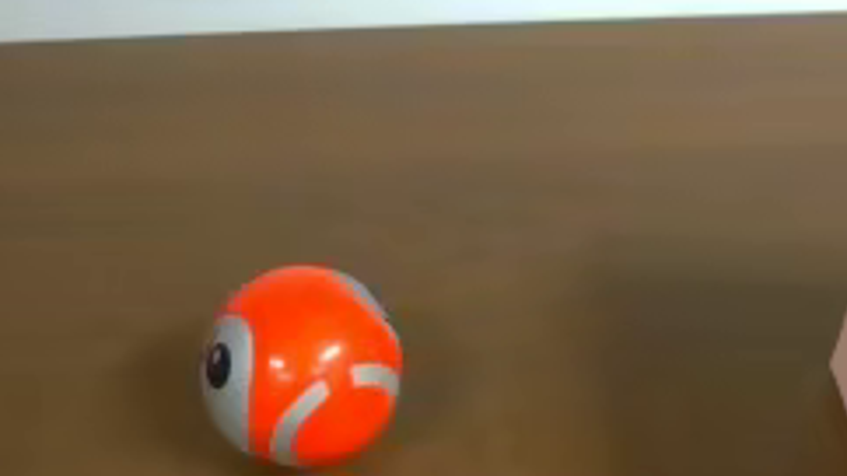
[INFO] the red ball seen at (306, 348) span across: 2.2 inches
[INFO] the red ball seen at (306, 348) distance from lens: 12.2 inches
